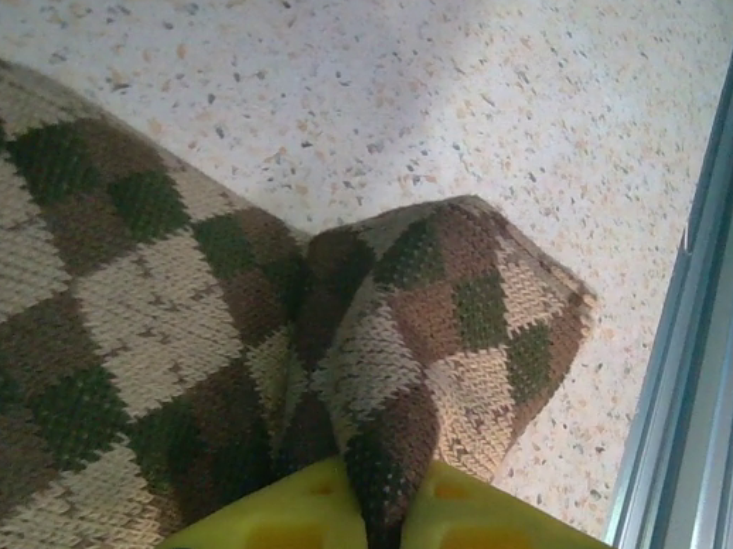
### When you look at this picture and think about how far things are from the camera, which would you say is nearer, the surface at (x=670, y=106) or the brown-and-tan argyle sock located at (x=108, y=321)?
That would be the brown-and-tan argyle sock located at (x=108, y=321).

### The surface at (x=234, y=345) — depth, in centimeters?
10.2 centimeters.

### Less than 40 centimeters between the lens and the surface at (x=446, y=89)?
yes

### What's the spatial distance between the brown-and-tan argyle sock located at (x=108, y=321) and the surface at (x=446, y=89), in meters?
They're about 0.127 meters apart.

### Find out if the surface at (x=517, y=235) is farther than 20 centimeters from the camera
no

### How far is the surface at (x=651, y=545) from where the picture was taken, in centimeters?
About 18.5 centimeters.

